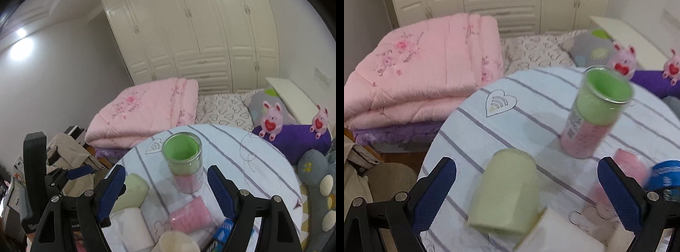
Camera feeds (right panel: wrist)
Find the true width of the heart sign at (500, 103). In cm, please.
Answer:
6.1
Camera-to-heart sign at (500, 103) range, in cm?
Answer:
34.7
